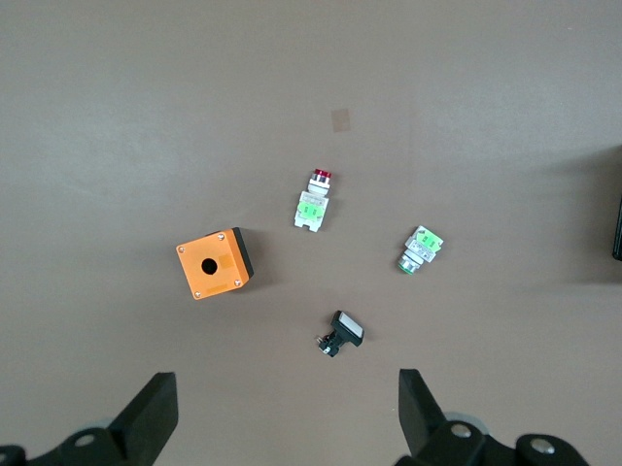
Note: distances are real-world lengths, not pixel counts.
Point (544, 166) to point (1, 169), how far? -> About 78.2 centimetres.
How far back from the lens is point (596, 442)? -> About 54.8 centimetres.
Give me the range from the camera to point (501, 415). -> About 55.5 centimetres.
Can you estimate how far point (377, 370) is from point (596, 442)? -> About 33.4 centimetres.
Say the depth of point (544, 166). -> About 49.9 centimetres.
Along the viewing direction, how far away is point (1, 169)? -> About 56.3 centimetres.
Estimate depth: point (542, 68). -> About 48.2 centimetres.
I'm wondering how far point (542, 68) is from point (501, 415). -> About 48.9 centimetres.
